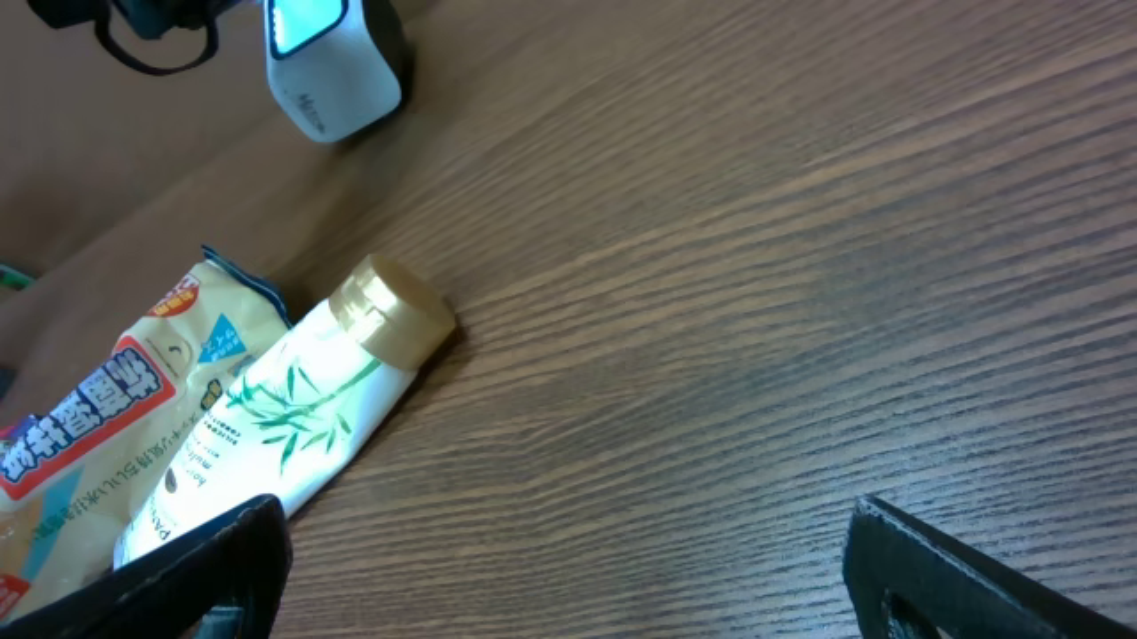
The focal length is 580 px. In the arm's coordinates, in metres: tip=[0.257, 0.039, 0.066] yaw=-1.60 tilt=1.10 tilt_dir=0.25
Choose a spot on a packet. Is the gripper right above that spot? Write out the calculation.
Packet: pixel (84, 455)
Spot straight below the gripper: (709, 597)
Gap right in the image ≈ -0.293 m
Gap up in the image ≈ 0.078 m
Image right, in the arm's axes = (cos(yaw), sin(yaw)) = (cos(-1.60), sin(-1.60)) = (-0.029, -1.000)
Image up, in the arm's axes = (-sin(yaw), cos(yaw)) = (1.000, -0.029)
Move = gap right * image right + gap up * image up = -0.293 * (-0.029, -1.000) + 0.078 * (1.000, -0.029) = (0.086, 0.291) m
New position = tip + move = (0.257, 0.039) + (0.086, 0.291) = (0.343, 0.330) m
Length of the move = sqrt(0.086^2 + 0.291^2) = 0.303 m
Lined up (within 0.02 m)? 0.303 >= 0.02, so no
